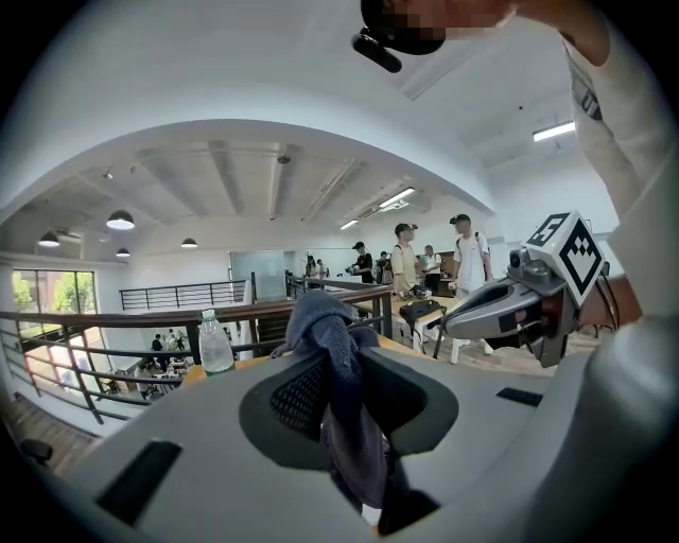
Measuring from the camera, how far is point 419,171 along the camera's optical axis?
1442 mm

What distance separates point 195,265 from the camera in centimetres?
450.1

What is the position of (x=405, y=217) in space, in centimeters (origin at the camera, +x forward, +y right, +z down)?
(506.7, 219.2, -177.3)

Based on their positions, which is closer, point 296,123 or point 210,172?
point 296,123

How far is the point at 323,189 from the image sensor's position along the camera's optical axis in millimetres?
4242

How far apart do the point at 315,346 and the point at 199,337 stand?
0.44 meters

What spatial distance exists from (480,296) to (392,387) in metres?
0.17

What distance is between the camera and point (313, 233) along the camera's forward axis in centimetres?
618.6

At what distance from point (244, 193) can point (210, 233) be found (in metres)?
2.09

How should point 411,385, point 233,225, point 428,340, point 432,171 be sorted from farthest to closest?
point 233,225, point 428,340, point 432,171, point 411,385

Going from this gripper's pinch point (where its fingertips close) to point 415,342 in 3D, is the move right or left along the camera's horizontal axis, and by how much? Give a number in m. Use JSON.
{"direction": "right", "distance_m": 0.577}

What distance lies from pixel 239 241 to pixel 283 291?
263.6 cm

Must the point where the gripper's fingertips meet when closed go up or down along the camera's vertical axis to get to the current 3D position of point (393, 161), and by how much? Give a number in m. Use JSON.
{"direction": "up", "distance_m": 1.080}

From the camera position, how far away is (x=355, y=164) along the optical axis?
9.780 ft

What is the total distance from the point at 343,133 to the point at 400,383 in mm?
1445

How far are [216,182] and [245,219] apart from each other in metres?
2.16

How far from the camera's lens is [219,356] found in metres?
0.34

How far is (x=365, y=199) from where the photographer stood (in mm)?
4995

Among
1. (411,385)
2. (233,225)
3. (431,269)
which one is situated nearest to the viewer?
(411,385)

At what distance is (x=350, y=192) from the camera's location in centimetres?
453.4

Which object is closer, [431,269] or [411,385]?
[411,385]

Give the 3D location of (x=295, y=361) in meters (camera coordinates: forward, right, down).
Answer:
(0.082, -0.026, 0.051)

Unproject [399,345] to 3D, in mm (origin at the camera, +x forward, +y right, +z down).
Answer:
(745, 297, 382)

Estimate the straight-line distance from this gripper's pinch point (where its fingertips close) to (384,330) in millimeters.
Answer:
1207

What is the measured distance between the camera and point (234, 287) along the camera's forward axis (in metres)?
5.29

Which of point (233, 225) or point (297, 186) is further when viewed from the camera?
point (233, 225)

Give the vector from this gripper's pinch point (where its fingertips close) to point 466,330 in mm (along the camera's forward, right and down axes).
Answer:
(26, 122, 9)
